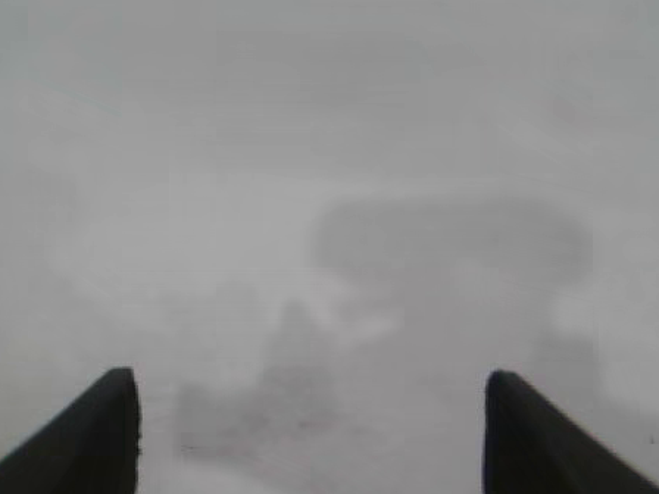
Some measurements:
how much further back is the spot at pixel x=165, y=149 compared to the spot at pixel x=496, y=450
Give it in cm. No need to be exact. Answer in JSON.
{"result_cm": 18}
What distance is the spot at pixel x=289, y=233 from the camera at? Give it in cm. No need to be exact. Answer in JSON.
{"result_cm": 28}
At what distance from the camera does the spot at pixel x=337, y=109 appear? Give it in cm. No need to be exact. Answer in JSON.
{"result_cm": 29}
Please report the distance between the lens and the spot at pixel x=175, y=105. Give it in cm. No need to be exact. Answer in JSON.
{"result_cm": 30}
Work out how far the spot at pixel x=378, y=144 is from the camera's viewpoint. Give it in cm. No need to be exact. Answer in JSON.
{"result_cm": 28}
